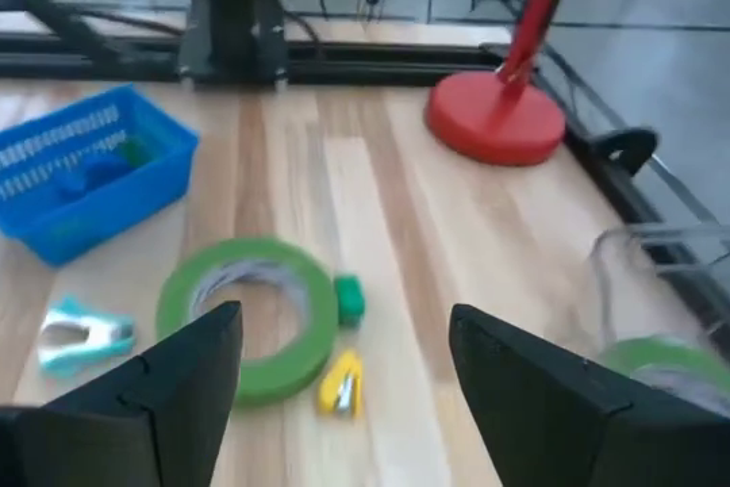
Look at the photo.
| lens-to-blue basket at column 77, row 167 distance | 0.39 metres |
| the blue basket at column 77, row 167 lateral offset from jaws | Left 0.22 metres |
